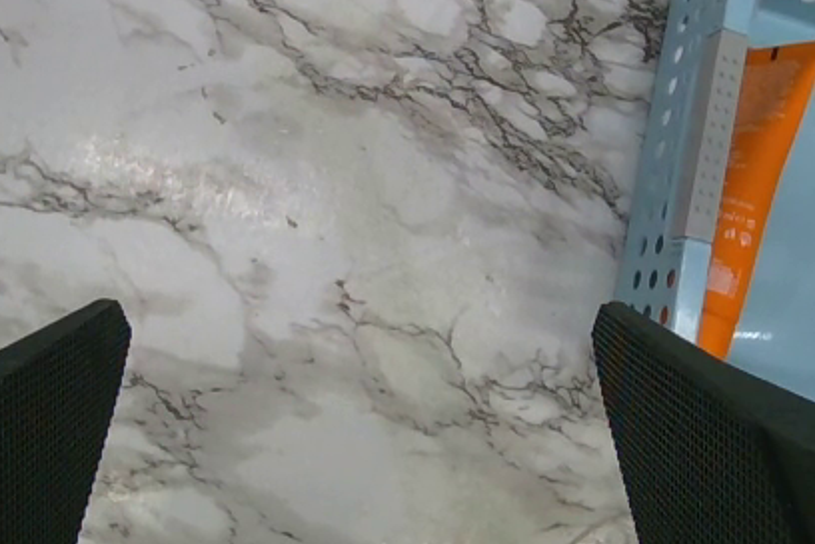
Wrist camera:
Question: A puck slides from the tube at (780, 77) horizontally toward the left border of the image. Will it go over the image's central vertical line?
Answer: yes

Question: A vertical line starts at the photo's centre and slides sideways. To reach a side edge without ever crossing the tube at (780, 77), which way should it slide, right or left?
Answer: left

